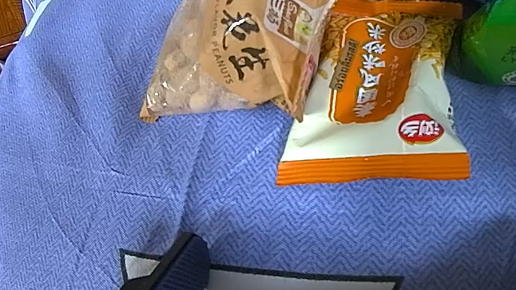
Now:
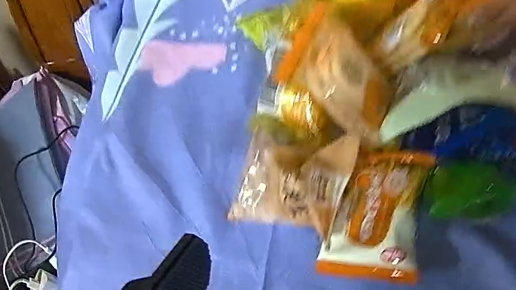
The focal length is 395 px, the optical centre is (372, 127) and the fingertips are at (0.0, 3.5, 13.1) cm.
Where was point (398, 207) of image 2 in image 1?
[418, 61]
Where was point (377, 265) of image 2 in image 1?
[392, 155]
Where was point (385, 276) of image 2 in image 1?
[408, 173]
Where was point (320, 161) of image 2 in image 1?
out of view
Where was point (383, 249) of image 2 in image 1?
[403, 120]
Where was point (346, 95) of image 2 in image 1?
out of view
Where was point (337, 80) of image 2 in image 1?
out of view
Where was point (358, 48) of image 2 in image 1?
out of view
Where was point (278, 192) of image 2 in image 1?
[215, 39]
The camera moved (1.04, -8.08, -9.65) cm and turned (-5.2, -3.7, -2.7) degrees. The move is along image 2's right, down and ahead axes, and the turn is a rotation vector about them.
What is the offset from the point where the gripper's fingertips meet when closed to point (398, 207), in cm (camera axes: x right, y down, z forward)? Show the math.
Match in image 1: (418, 61)
Lens distortion: small
With the camera's turn undone = (418, 61) rotated by (5.2, 3.7, 2.7) degrees = (449, 26)
Disparity in y = 26 - 207 = -181 px
Pixels from centre = 26 - 127 = -101 px
Depth = (focal length * move down - pixels from centre * move ahead) / disparity = (395 * (-8.08) - (-101) * (-9.65)) / (-181) = (-3191.6 - 974.65) / (-181) = -4166.25 / (-181) = 23.0 cm
Right of the camera = (x - centre x) * depth / focal length = (398 - 372) * 23.0 / 395 = 1.5 cm
Down from the camera = (y - centre y) * depth / focal length = (207 - 127) * 23.0 / 395 = 4.7 cm
From the fingertips = (right, down, depth) - fingertips = (1.5, 4.7, 23.0) - (0.0, 3.5, 13.1) = (1.5, 1.2, 9.9) cm
Is that point where the fingertips would close? no
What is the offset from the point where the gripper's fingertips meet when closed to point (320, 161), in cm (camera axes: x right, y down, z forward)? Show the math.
Match in image 1: out of view, so can't triangulate
Estimated depth ~ 22.0 cm
Right of the camera = (x - centre x) * depth / focal length = (320 - 372) * 22.0 / 395 = -2.9 cm
Down from the camera = (y - centre y) * depth / focal length = (161 - 127) * 22.0 / 395 = 1.9 cm
From the fingertips = (right, down, depth) - fingertips = (-2.9, 1.9, 22.0) - (0.0, 3.5, 13.1) = (-2.9, -1.6, 8.9) cm
Is that point where the fingertips would close? no
